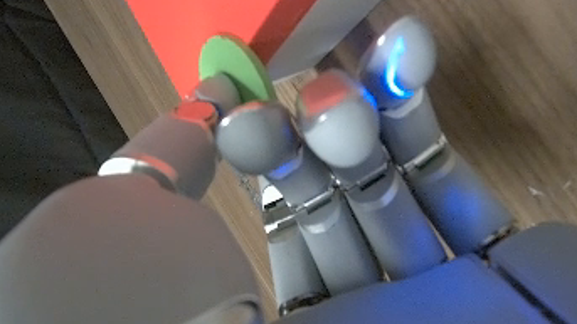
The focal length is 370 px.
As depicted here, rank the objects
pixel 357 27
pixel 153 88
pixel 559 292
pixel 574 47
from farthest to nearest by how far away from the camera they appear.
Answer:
pixel 153 88 → pixel 357 27 → pixel 574 47 → pixel 559 292

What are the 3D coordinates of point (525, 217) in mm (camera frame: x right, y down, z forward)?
(103, 22, 153)

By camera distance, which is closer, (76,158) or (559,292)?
(559,292)

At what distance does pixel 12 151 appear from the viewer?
0.555 m

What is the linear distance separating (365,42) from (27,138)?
0.564 meters

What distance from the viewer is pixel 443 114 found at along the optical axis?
16.5 centimetres

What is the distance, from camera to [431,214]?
0.096 metres

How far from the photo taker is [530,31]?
12.9cm

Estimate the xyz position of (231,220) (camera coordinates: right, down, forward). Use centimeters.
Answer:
(-5.5, 5.5, 37.3)

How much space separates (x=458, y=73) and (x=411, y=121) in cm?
7.9

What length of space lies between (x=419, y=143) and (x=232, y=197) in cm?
27.3

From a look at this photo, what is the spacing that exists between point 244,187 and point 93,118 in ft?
1.252

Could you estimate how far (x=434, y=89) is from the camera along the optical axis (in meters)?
0.164

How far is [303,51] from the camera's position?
167mm

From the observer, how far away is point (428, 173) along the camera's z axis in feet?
0.312

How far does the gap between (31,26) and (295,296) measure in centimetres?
70.6

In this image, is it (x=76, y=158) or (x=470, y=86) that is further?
(x=76, y=158)

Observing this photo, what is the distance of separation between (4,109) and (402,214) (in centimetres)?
65.3

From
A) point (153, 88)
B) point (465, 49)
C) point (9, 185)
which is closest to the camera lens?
point (465, 49)

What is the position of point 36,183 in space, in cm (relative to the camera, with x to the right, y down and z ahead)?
(-35.0, 3.0, 55.0)

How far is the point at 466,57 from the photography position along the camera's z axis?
0.487ft

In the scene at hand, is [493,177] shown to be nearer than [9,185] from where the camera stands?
Yes

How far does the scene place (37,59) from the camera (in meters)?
0.621
